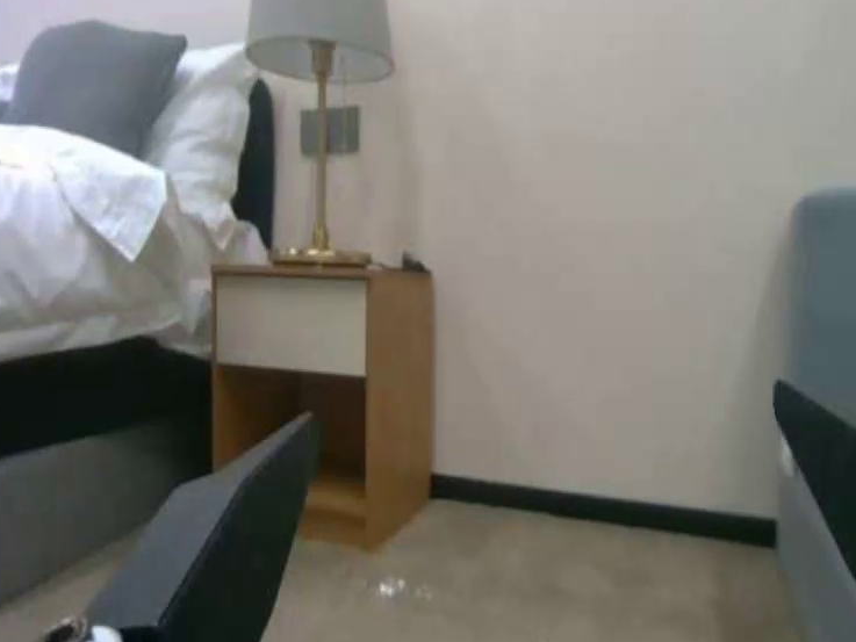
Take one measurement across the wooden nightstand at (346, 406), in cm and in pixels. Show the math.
Real size ≈ 49.4 cm
Endpoints: (213, 406), (432, 406)
Size in the image = 432 - 213 = 219 px
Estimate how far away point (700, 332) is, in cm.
128.2
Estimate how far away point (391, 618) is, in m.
0.95
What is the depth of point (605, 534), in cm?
131.0
